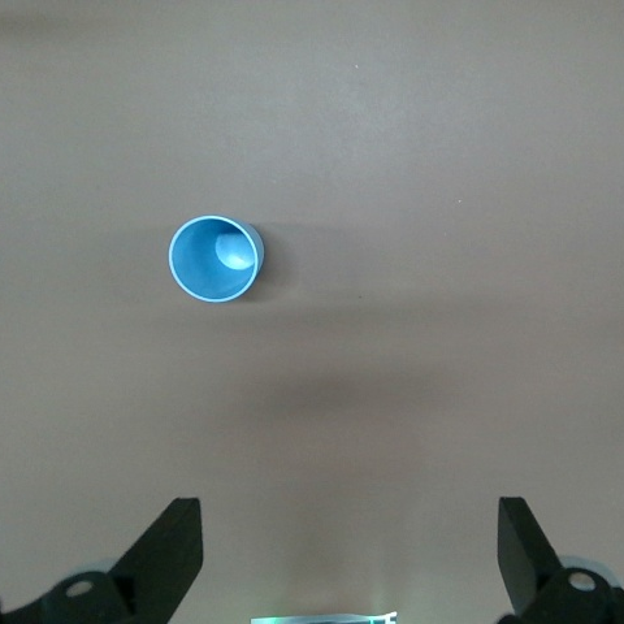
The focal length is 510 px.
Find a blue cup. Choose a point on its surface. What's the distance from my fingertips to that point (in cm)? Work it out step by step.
Where the fingertips would meet: pixel (352, 508), depth ≈ 16.4 cm
Blue cup: pixel (216, 252), depth ≈ 54.6 cm
Forward = object depth - fingertip depth = 54.6 - 16.4 = 38.2 cm
Right of the fingertips ≈ -17.1 cm
Down from the fingertips ≈ -13.3 cm
Distance = √(forward² + right² + down²) = √(38.2² + (-17.1)² + (-13.3)²) = 43.9 cm
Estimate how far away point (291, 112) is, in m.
0.521
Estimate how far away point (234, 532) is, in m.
0.641
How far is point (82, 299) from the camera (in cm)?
55.5
